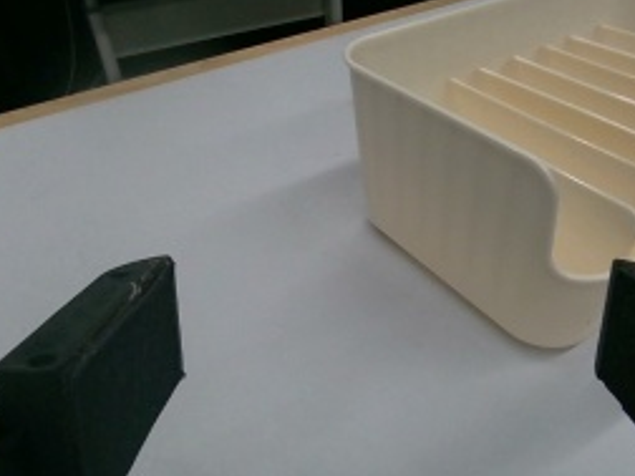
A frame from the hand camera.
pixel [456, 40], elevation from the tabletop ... 3.1 inches
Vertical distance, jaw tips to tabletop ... 3.9 inches
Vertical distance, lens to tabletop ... 7.0 inches
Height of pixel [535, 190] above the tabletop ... 3.1 inches
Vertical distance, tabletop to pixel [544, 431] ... 0.0 inches
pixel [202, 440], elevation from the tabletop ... 0.0 inches
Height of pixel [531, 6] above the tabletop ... 3.3 inches
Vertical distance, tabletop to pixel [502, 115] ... 2.3 inches
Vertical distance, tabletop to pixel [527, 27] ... 2.9 inches
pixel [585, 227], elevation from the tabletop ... 1.8 inches
